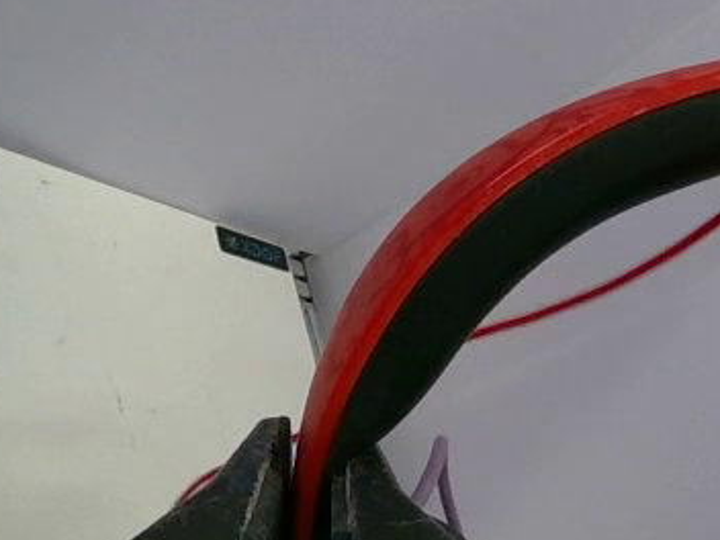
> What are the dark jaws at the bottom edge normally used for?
Gripping and holding things.
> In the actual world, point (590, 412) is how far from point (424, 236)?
~71.1cm
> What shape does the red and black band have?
It is curved like an arch.
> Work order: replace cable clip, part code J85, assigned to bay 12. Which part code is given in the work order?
The part code is J85.
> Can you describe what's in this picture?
A dark gripper holds a curved red and black band in front of pale surfaces, with a thin red cord, a purple loop and a small dark label also in view.
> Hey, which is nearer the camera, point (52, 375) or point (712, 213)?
Point (52, 375)
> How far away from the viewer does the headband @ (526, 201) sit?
~11.2cm
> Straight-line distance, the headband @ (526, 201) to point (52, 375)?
~57.8cm
